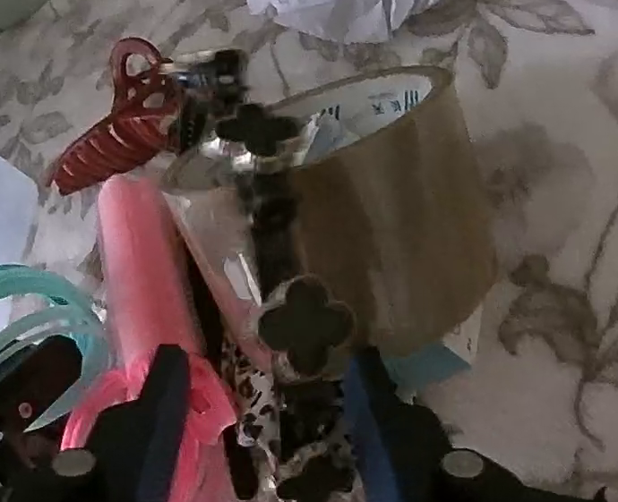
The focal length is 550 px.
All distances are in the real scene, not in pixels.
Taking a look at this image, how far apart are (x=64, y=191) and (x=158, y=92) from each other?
8.0 cm

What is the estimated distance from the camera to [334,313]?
0.109 metres

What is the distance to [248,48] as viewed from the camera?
0.269m

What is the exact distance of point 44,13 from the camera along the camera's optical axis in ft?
1.349

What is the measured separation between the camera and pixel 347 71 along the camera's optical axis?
9.19 inches

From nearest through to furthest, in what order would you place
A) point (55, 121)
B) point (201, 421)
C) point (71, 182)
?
point (201, 421)
point (71, 182)
point (55, 121)

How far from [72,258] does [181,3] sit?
173 mm

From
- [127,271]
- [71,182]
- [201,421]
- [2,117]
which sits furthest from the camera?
[2,117]

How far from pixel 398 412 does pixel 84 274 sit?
0.208 m

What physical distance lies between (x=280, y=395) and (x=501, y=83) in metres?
0.151

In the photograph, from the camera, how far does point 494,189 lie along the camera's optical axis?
0.184 m

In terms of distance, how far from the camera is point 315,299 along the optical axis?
0.358 feet

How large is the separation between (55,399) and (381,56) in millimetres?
187

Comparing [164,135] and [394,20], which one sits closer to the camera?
[394,20]

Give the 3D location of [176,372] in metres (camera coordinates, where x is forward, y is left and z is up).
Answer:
(0.112, 0.027, -0.026)

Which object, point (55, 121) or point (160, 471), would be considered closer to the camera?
point (160, 471)

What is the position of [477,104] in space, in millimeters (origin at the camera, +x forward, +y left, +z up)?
(199, -65, 55)

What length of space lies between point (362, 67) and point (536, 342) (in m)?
0.137

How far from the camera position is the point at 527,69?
0.194 meters

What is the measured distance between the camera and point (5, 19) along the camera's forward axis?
42.7cm

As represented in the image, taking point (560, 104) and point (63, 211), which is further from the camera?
point (63, 211)

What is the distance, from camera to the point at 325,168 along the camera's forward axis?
0.113 m

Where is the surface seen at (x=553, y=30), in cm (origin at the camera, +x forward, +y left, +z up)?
(19.6, -10.1, 8.6)
